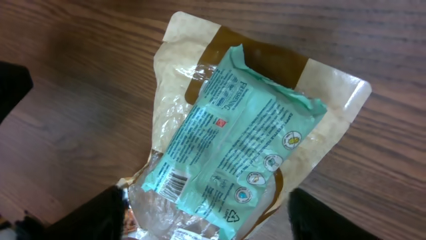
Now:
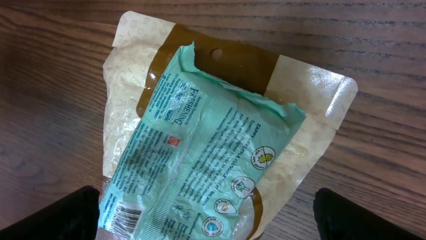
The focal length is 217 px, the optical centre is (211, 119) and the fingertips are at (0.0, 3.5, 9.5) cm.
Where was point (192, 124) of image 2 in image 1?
[237, 110]
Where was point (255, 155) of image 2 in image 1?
[286, 138]
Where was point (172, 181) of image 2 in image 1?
[215, 155]
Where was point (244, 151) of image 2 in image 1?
[277, 134]
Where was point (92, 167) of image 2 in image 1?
[129, 144]
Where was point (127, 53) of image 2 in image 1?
[178, 48]
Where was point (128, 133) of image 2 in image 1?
[177, 115]
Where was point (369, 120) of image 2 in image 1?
[378, 116]
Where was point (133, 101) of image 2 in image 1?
[182, 89]
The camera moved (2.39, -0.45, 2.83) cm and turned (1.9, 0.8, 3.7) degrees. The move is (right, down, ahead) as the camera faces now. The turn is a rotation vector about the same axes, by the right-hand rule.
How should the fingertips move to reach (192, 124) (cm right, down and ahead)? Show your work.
Match in image 1: (237, 110)
Lens distortion: small
With the camera's turn undone = (237, 110) rotated by (-1.9, -0.8, -3.7) degrees = (234, 116)
Disparity in x = 234 - 192 = 42 px
Pixels from centre = 234 - 211 = 23 px
Depth = (focal length * move right - pixels from centre * move ahead) / disparity = (217 * 2.39 - 23 * 2.83) / 42 = (518.63 - 65.09) / 42 = 453.54 / 42 = 10.8 cm
Right of the camera = (x - centre x) * depth / focal length = (192 - 211) * 10.8 / 217 = -0.9 cm
Down from the camera = (y - centre y) * depth / focal length = (124 - 119) * 10.8 / 217 = 0.2 cm
From the fingertips = (right, down, depth) - fingertips = (-0.9, 0.2, 10.8) - (0.0, 3.5, 9.5) = (-0.9, -3.3, 1.3) cm
Would closing now pinch that exact spot? no
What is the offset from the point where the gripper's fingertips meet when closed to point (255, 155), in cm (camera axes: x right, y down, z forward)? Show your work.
Match in image 1: (286, 138)
Lens distortion: small
With the camera's turn undone = (286, 138) rotated by (-1.9, -0.8, -3.7) degrees = (284, 140)
Disparity in x = 284 - 255 = 29 px
Pixels from centre = 284 - 211 = 73 px
Depth = (focal length * move right - pixels from centre * move ahead) / disparity = (217 * 2.39 - 73 * 2.83) / 29 = (518.63 - 206.59) / 29 = 312.04 / 29 = 10.8 cm
Right of the camera = (x - centre x) * depth / focal length = (255 - 211) * 10.8 / 217 = 2.2 cm
Down from the camera = (y - centre y) * depth / focal length = (155 - 119) * 10.8 / 217 = 1.8 cm
From the fingertips = (right, down, depth) - fingertips = (2.2, 1.8, 10.8) - (0.0, 3.5, 9.5) = (2.2, -1.7, 1.3) cm
Would closing now pinch that exact spot? no
